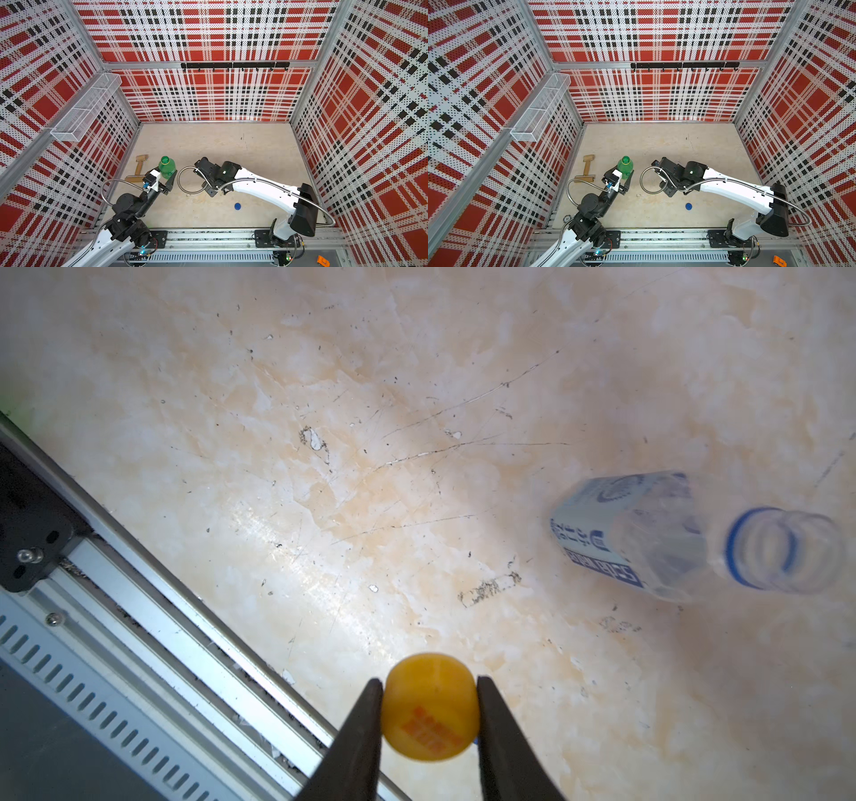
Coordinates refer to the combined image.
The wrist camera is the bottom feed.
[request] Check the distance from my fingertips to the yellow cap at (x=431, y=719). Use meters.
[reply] approx. 0.014 meters
